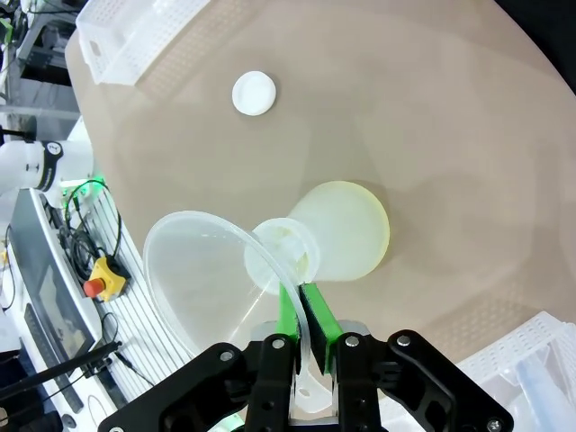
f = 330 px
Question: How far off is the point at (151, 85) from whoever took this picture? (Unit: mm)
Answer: 448 mm

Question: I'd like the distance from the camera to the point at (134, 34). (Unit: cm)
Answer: 36.9 cm

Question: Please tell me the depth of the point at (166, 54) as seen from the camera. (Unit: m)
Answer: 0.433 m

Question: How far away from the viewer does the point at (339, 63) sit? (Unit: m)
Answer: 0.336 m

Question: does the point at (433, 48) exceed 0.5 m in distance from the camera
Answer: no

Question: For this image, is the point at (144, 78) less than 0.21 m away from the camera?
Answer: no

